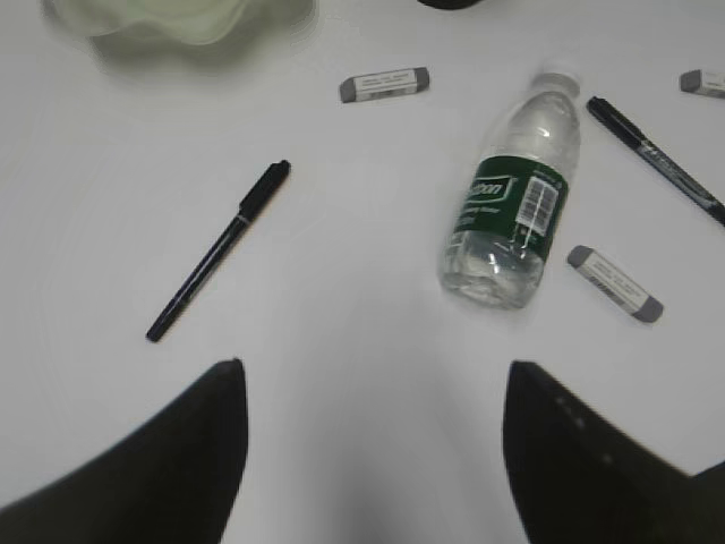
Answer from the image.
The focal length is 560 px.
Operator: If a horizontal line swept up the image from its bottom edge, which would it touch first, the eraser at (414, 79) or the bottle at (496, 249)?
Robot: The bottle.
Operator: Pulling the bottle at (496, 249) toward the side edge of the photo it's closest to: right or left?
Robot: Right.
